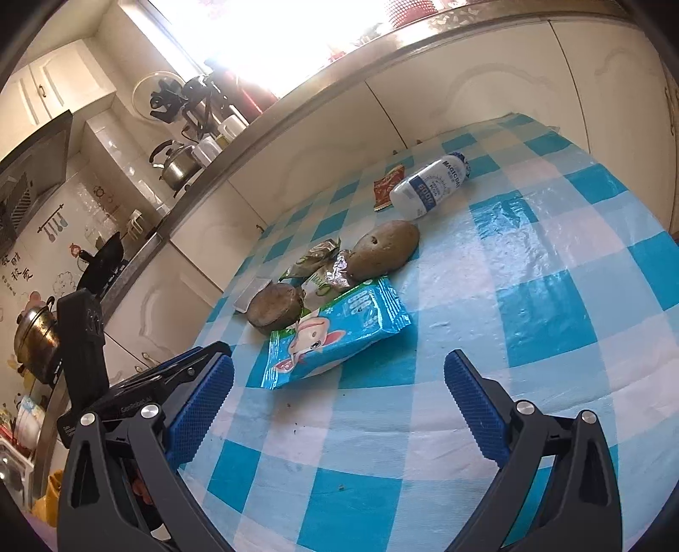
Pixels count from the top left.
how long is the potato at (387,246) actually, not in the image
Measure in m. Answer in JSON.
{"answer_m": 0.075}

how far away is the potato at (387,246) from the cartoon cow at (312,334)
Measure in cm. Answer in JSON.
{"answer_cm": 9.7}

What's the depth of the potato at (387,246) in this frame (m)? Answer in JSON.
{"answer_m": 0.222}

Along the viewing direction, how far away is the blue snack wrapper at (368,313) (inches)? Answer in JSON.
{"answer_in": 7.4}

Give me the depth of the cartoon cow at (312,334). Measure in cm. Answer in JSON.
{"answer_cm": 20.6}

